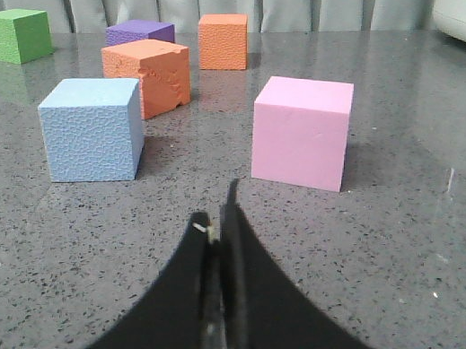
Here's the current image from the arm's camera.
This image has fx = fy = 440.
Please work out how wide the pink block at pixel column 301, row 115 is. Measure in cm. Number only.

6.1

